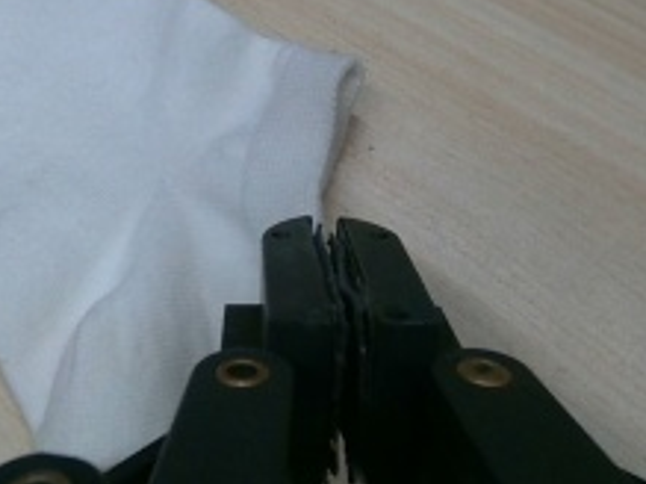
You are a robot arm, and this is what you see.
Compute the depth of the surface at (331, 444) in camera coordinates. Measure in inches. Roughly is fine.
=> 3 in
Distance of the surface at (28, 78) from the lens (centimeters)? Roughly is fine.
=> 14 cm
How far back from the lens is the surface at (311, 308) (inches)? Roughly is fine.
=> 3 in
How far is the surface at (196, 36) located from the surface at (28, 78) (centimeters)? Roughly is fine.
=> 4 cm
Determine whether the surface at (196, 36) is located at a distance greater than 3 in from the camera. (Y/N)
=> Y
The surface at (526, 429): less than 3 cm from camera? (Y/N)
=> N
